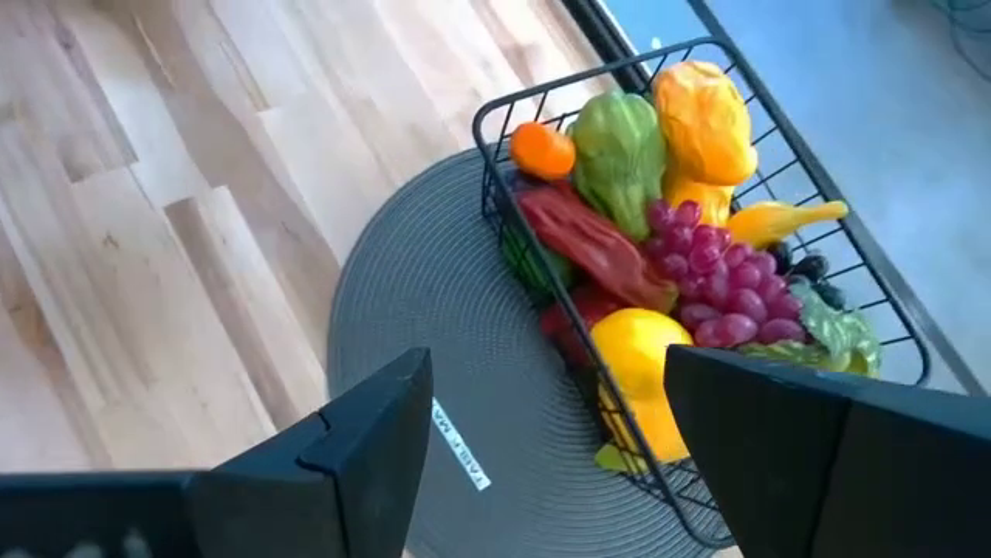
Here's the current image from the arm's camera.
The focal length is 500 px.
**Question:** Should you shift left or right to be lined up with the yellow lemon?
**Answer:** The yellow lemon? right.

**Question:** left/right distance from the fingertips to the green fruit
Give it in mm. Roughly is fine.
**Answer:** Estimate: 63mm to the right.

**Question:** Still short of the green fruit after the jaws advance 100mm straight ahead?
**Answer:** Yes.

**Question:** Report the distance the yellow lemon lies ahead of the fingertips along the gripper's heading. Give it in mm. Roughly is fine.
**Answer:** About 162mm.

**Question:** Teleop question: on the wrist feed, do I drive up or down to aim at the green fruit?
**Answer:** Shift up, then it points at the green fruit.

